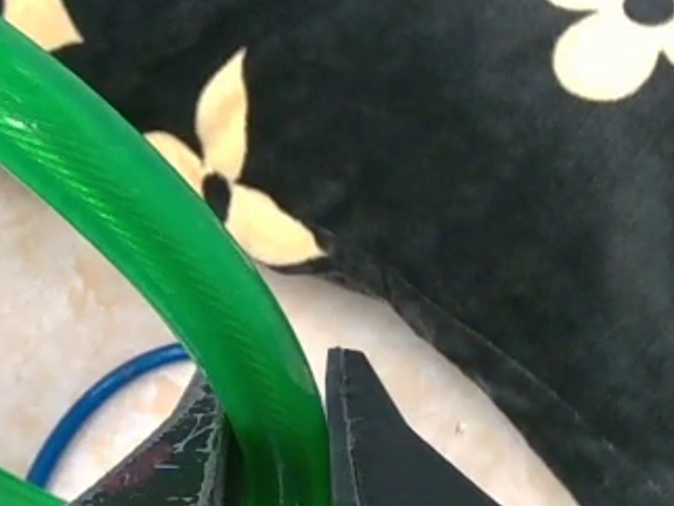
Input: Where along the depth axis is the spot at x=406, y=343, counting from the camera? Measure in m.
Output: Depth: 0.562 m.
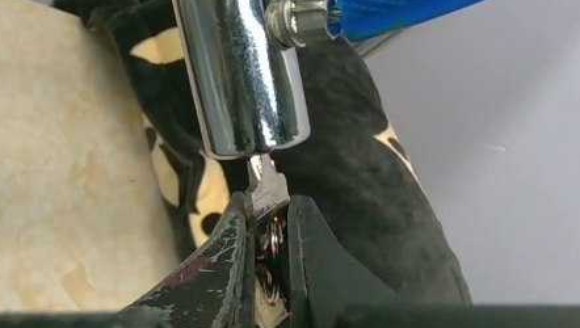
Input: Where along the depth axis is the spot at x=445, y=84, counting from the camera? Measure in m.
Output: Depth: 0.850 m.
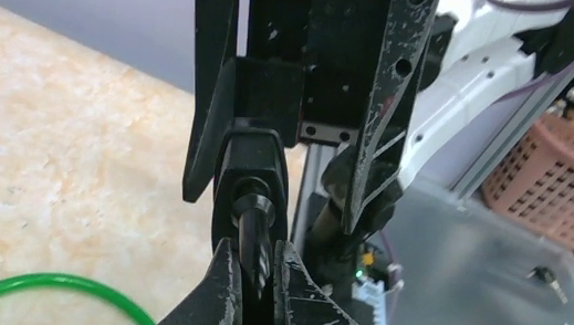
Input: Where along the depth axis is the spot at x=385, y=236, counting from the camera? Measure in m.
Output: Depth: 0.689 m.
